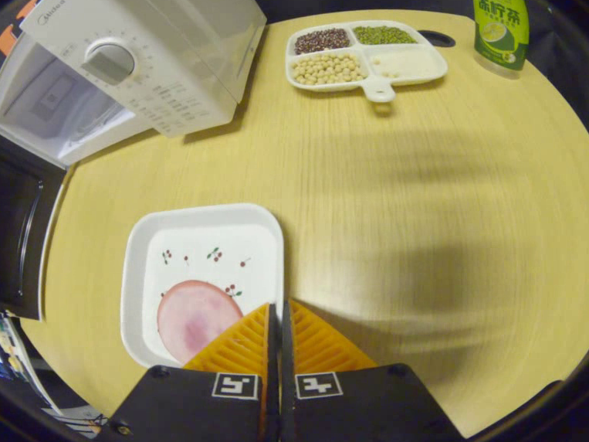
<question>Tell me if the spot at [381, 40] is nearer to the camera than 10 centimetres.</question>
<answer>no</answer>
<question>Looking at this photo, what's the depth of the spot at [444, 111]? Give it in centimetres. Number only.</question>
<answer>16.0</answer>
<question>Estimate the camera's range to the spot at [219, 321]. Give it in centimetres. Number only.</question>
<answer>15.3</answer>
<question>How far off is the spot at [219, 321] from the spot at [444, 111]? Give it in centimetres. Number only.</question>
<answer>25.6</answer>
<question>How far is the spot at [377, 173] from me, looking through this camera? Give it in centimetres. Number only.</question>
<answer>16.4</answer>
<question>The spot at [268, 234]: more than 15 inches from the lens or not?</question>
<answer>no</answer>
